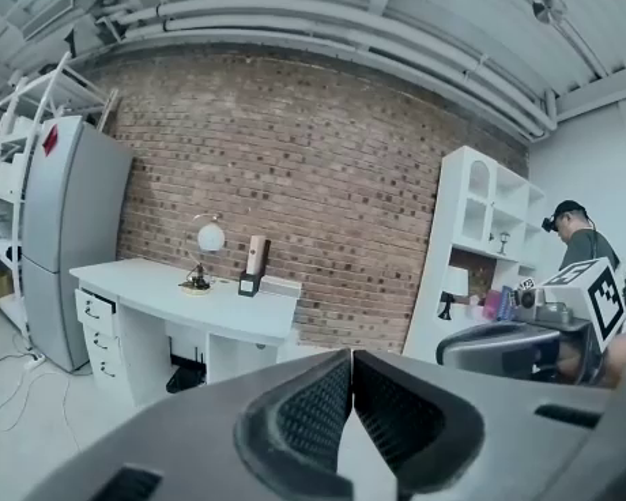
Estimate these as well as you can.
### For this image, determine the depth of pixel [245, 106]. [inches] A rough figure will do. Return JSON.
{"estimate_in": 49}

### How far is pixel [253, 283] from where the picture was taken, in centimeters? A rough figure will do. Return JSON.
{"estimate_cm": 110}

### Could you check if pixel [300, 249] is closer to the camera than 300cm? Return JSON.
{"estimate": true}

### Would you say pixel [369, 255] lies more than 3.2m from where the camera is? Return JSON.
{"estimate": false}

